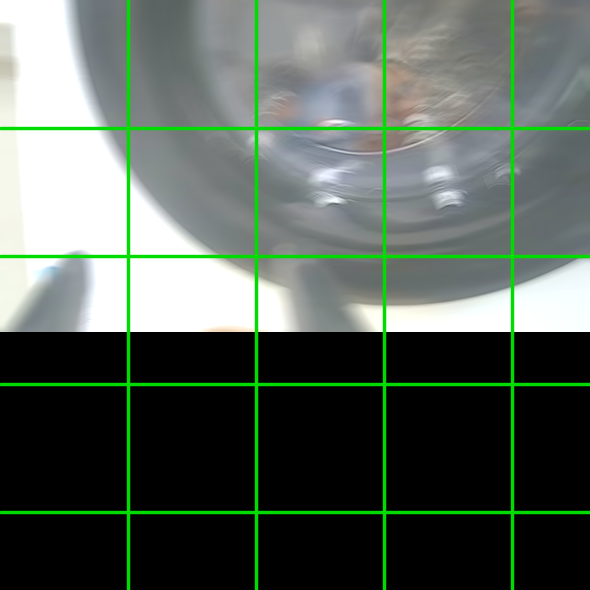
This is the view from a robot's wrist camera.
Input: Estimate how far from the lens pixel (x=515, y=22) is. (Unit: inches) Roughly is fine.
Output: 17 in
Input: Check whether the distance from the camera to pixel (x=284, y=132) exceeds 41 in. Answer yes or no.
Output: no
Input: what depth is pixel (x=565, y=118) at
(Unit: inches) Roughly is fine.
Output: 17 in
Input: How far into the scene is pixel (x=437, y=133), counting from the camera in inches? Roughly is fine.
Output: 19 in
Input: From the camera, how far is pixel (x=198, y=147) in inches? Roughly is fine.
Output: 16 in
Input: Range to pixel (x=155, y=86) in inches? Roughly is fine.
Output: 15 in
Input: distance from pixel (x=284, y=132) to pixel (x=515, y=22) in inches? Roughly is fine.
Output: 8 in
